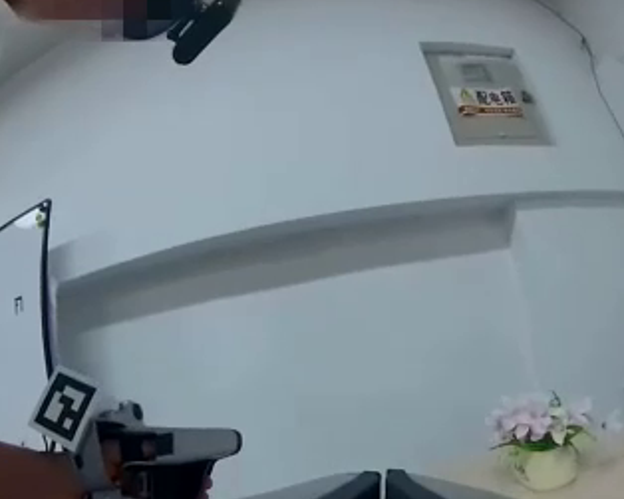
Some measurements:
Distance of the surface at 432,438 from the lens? 81.8 cm
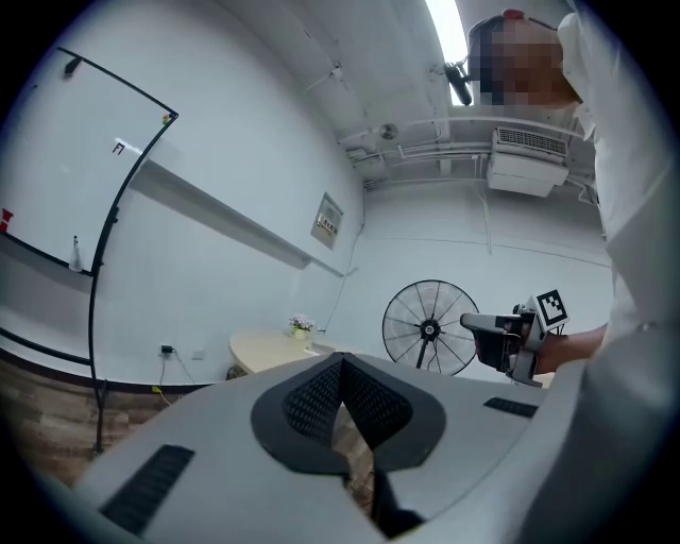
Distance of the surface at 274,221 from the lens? 128.5 cm
